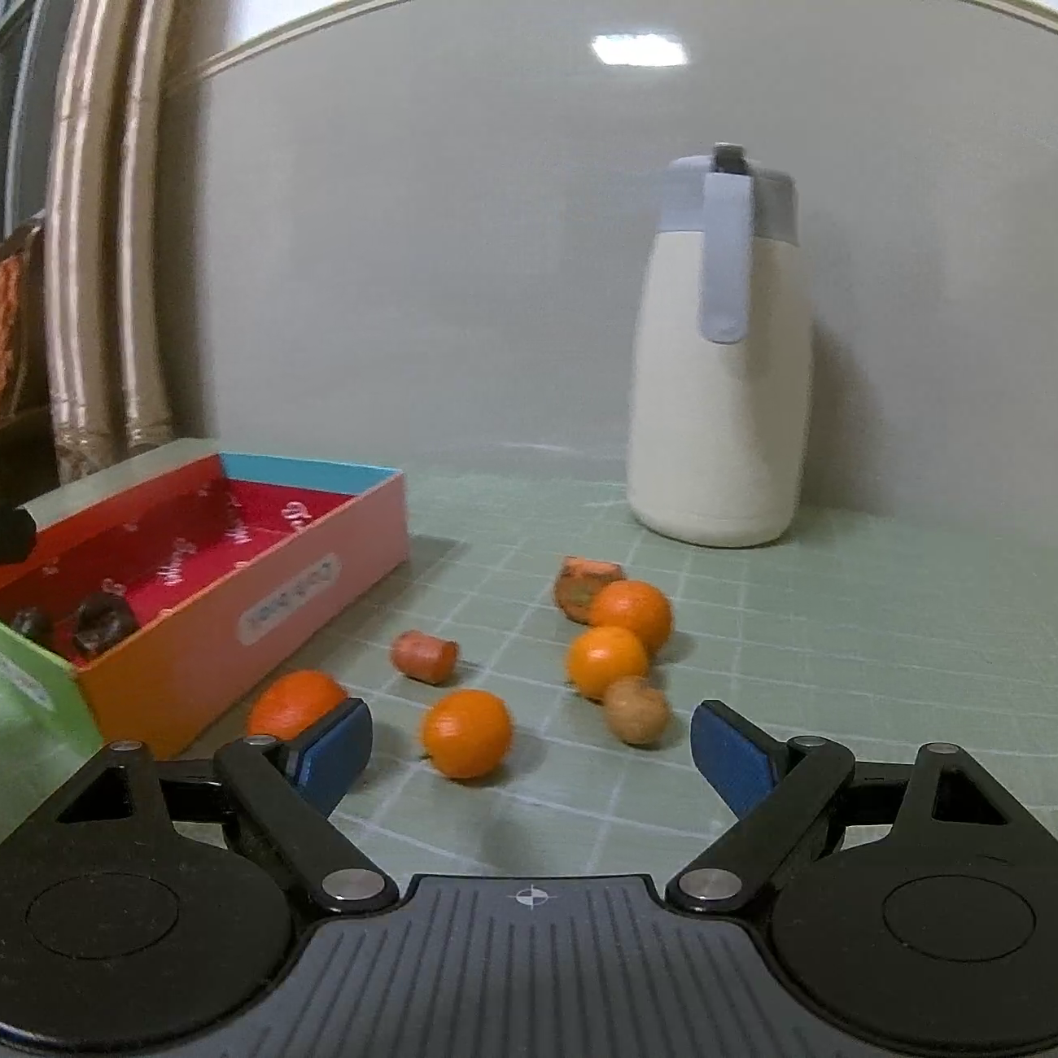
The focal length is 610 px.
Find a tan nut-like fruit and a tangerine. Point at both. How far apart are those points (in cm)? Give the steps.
Tan nut-like fruit: at (635, 712), depth ≈ 21.7 cm
Tangerine: at (469, 733), depth ≈ 20.2 cm
Gap in the image plane ≈ 6.0 cm
Depth gap = 21.7 - 20.2 = 1.5 cm
Straight-line distance = sqrt(gap in the image plane^2 + depth gap^2) = sqrt(6.0^2 + 1.5^2) = 6.2 cm
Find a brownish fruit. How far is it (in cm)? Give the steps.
Pixel: (581, 583)
Opposite edges: (561, 610), (601, 561)
Span in the image = sqrt((601 - 561)^2 + (610 - 561)^2) = 63 px
True span ≈ 3.2 cm
Distance from the camera = focal length * true span / span in the image = 610 * 3.2 / 63 = 31.0 cm
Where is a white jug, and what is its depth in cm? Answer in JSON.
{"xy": [719, 367], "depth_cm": 34.5}
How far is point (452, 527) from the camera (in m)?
0.433
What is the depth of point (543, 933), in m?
0.050
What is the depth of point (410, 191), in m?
0.525
